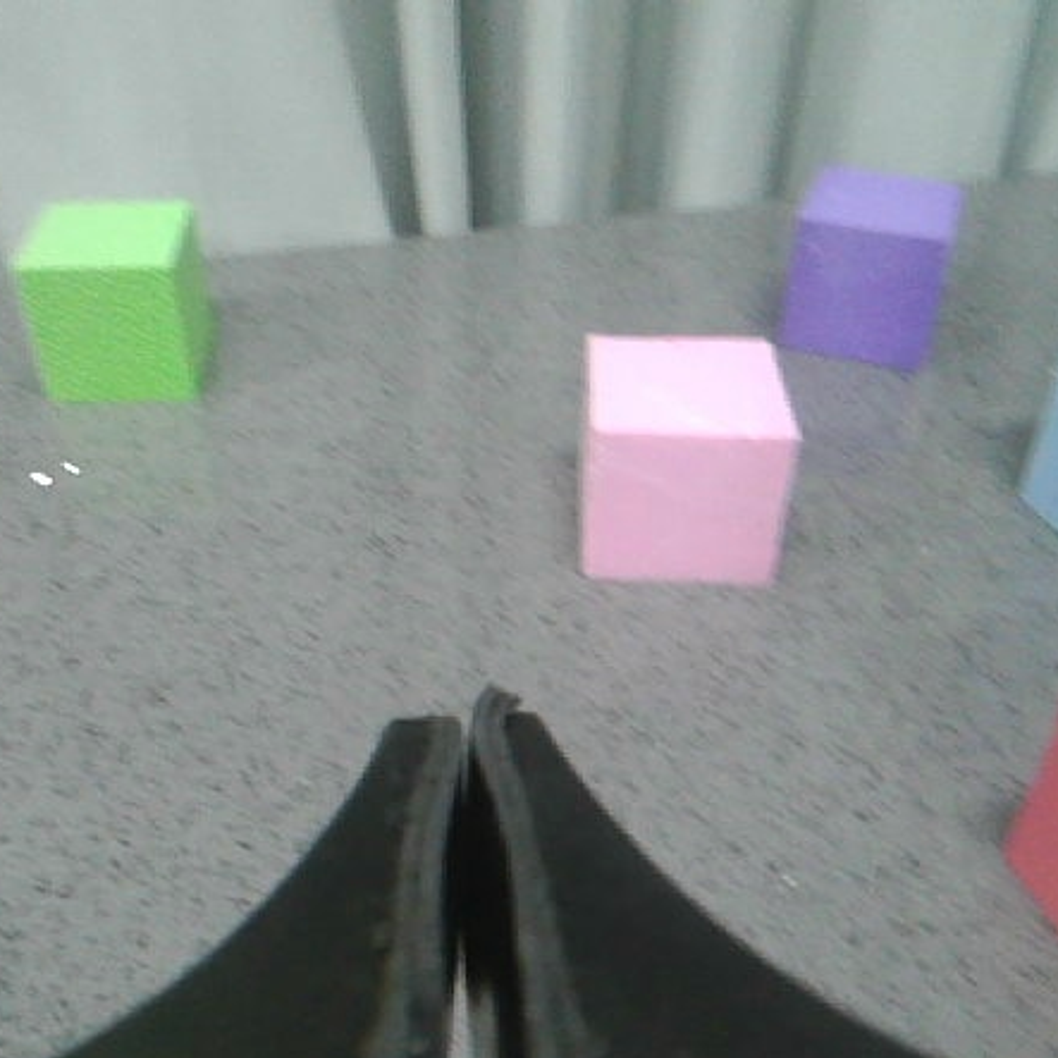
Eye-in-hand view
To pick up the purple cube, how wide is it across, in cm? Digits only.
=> 6.0
